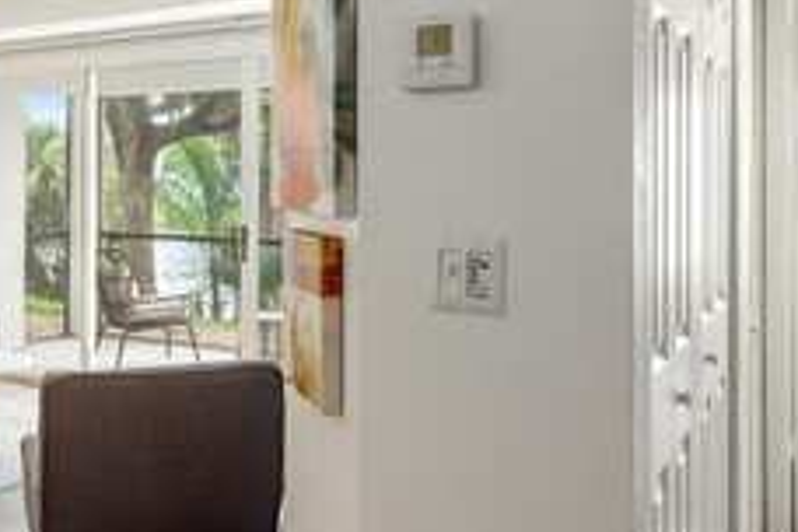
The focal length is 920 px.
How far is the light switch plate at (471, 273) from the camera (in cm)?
140.1
